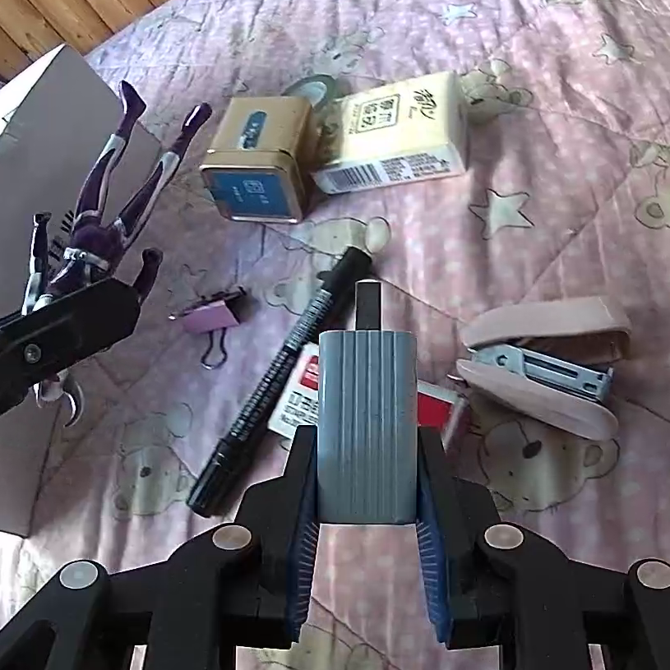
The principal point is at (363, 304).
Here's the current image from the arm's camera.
Please provide the camera-relative position of the pink binder clip as an (x, y, z) triple in millimetres, using the convention x right, y down, z forward. (-75, 3, 240)
xyz of the yellow tissue pack relative to the camera, in millimetres, axes x right, y down, z forward. (16, -81, 225)
Find the grey ribbed charger plug in the camera frame (x right, y down, z forward) and report its coordinates in millimetres. (0, 23, 104)
Measured from the camera, what are the coordinates of the pink stapler along x right, y down, z forward? Please use millimetres. (59, 19, 156)
